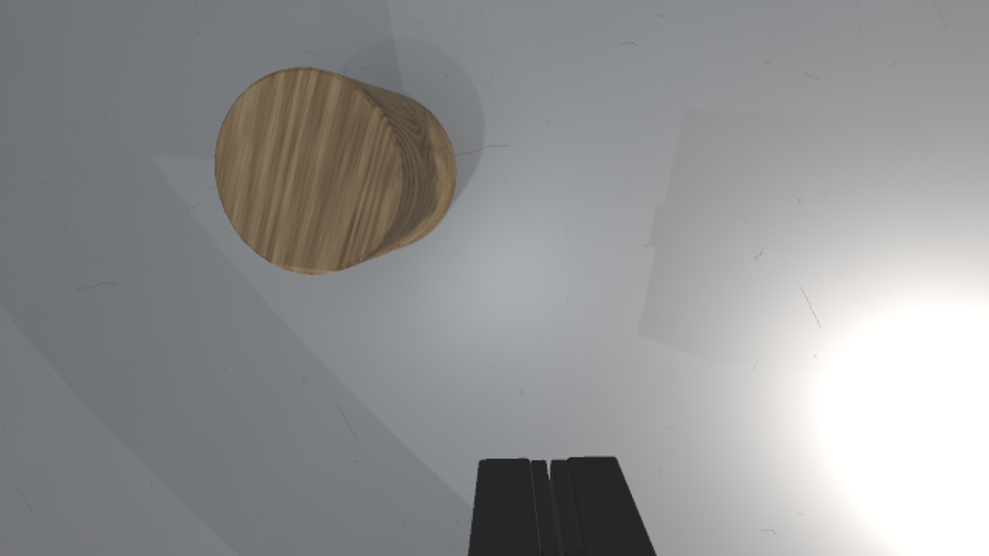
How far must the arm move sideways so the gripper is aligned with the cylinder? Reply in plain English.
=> I need to move sideways to line up with the cylinder, and the move is 5.3 centimetres to the left.
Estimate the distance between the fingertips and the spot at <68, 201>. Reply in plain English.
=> The straight-line distance between the gripper tips and the spot at <68, 201> is 27.8 centimetres.
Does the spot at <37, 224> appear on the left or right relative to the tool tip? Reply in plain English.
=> For alignment with the spot at <37, 224>, the direction of travel is left.
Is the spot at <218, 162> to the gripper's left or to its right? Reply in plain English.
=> With the gripper as reference, the spot at <218, 162> sits to the left.
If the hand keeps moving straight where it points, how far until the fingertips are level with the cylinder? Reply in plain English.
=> Along the gripper's pointing direction, the cylinder lies ahead of the fingertips by 10.8 centimetres.
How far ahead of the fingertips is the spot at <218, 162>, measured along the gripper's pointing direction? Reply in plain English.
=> The forward offset of the spot at <218, 162> from the gripper's fingertips along the tool axis is 11.7 centimetres.
